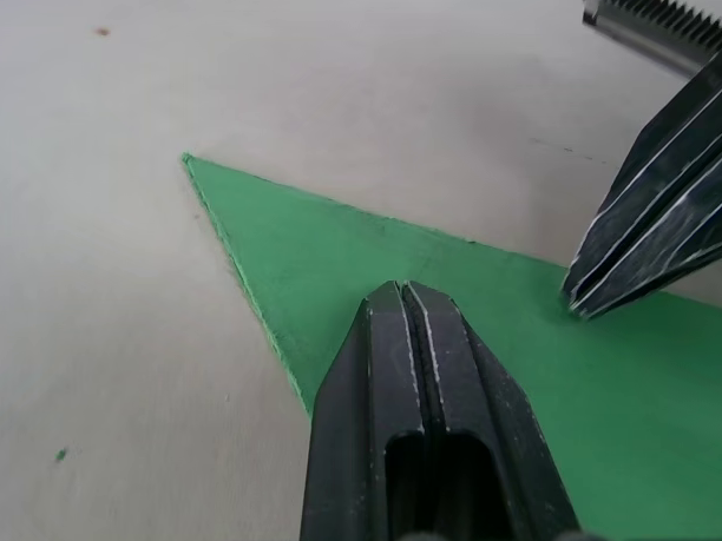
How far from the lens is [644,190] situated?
93 millimetres

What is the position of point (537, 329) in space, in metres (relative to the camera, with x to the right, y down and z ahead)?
(0.038, 0.013, 0.100)

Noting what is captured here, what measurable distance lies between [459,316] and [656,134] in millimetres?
59

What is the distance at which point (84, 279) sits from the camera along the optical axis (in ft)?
0.333

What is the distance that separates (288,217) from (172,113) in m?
0.051

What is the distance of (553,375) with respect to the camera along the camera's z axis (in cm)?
9.4

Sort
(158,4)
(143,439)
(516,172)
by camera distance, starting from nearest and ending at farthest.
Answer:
(143,439) < (516,172) < (158,4)

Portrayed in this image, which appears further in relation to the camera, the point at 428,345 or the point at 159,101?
the point at 159,101

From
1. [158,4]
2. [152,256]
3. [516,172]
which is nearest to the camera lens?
[152,256]

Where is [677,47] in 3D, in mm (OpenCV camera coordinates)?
(81, -57, 115)

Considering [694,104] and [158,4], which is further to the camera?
[158,4]

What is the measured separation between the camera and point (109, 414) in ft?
0.285

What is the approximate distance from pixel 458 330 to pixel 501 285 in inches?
1.50

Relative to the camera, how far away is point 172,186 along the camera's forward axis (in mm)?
117

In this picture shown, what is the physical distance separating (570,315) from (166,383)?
8.6cm

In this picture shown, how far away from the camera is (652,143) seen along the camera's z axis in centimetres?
9.4

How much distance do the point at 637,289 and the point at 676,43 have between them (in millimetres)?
69

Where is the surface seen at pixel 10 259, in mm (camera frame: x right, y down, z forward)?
(-77, -2, 102)

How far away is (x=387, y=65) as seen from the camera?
0.158 meters

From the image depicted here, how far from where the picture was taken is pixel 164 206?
11.3 centimetres

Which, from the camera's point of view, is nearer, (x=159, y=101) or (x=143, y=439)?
(x=143, y=439)

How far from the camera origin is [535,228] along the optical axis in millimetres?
121

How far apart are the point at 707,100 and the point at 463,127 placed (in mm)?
67
